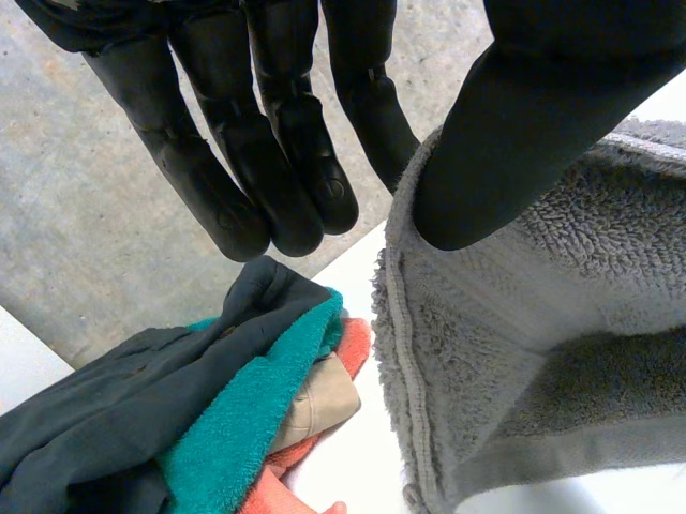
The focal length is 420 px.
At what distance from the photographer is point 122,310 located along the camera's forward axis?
0.609m

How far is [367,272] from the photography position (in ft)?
1.866

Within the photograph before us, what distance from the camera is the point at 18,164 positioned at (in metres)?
0.538

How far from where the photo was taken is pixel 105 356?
508mm

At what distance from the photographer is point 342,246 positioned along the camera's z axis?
69.3 centimetres

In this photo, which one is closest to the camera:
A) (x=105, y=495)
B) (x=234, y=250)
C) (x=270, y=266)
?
(x=234, y=250)

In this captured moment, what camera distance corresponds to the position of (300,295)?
418 millimetres

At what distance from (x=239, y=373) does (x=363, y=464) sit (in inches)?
4.35

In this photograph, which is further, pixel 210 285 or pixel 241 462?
pixel 210 285

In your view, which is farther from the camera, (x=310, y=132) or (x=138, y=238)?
(x=138, y=238)

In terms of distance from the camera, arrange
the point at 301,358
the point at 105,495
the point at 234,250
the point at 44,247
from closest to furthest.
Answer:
the point at 234,250
the point at 105,495
the point at 301,358
the point at 44,247

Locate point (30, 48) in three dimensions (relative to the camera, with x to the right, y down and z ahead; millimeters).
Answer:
(-388, -263, 518)

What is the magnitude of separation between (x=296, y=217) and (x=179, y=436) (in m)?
0.232

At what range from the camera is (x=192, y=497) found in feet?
0.858

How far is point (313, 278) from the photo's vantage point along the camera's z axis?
0.670 meters

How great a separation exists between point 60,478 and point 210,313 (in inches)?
16.31

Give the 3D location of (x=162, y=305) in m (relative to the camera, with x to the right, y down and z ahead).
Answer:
(-0.270, 0.067, 0.623)

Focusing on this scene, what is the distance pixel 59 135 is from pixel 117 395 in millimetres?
411

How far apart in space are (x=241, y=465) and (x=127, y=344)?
31.0 centimetres

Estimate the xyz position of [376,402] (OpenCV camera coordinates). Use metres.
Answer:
(0.025, 0.108, 0.320)

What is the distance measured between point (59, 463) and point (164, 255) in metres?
0.398

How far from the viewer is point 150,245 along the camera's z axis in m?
0.602

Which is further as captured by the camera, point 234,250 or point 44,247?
point 44,247
